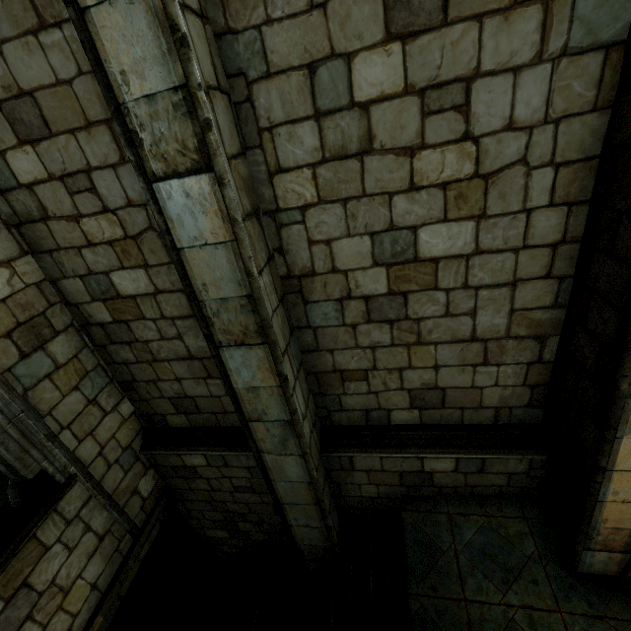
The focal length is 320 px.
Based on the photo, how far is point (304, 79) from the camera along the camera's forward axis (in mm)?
2662

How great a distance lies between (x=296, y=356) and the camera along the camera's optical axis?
159 inches

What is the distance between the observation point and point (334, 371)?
4293 mm

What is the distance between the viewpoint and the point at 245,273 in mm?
2896

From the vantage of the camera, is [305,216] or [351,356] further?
[351,356]

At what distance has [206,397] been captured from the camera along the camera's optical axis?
498 centimetres

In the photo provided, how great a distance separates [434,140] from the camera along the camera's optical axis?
9.00ft

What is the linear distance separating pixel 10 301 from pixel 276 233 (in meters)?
3.34

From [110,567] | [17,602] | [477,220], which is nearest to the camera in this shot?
[477,220]

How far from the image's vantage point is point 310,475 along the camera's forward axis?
418 centimetres

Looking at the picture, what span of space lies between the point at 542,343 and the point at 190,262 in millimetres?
3901

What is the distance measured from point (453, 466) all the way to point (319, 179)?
13.6 feet

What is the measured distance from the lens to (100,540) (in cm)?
463

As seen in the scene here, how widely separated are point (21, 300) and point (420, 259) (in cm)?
480

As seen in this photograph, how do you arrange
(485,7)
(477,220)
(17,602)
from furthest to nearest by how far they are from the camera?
(17,602) → (477,220) → (485,7)

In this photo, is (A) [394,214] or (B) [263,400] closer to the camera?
(A) [394,214]

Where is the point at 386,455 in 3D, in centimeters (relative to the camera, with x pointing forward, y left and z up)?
(447, -101, -198)

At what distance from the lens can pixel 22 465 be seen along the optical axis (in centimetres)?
390

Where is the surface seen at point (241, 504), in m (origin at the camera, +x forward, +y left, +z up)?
(5.88, 1.39, -3.52)

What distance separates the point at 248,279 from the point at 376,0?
234 cm

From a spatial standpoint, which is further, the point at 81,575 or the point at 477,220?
the point at 81,575

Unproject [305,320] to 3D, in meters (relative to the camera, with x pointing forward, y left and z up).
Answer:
(3.94, 0.13, -0.07)

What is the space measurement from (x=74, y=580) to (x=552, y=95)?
24.7 ft
